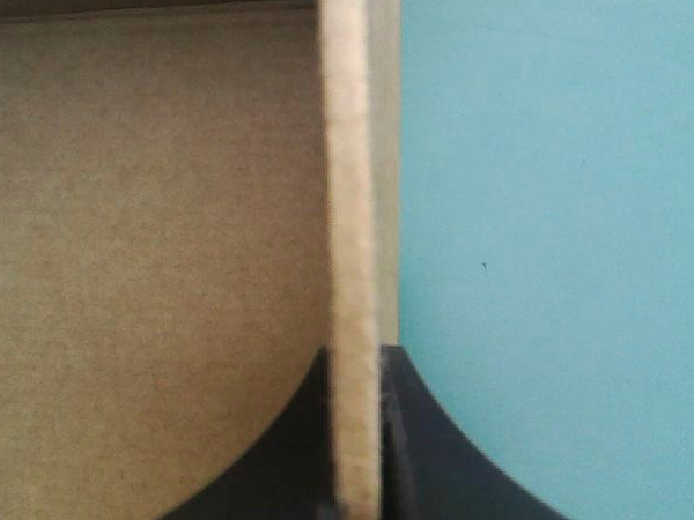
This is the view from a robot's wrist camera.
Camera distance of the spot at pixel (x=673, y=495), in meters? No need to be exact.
0.29 m
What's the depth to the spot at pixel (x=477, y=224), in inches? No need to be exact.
13 in
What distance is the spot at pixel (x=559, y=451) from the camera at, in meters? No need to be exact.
0.30 m
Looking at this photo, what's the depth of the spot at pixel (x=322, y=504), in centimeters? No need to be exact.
7 cm
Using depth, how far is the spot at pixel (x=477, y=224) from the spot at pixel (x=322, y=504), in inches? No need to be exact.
11 in
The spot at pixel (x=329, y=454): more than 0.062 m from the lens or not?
yep
